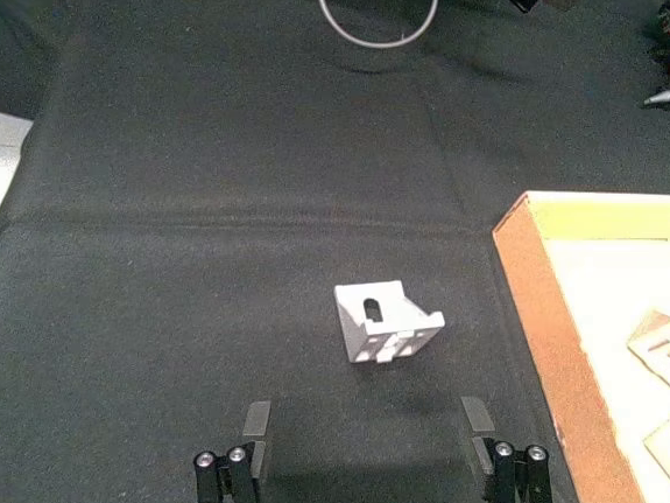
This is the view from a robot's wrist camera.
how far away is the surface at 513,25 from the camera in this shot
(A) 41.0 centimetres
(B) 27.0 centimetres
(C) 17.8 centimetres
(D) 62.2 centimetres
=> (A) 41.0 centimetres
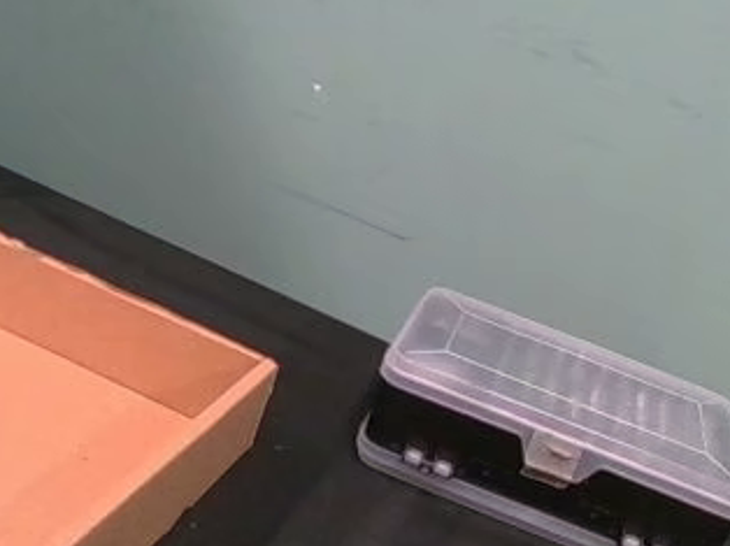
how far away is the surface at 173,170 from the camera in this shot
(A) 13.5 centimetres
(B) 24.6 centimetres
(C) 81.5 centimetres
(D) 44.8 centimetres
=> (C) 81.5 centimetres
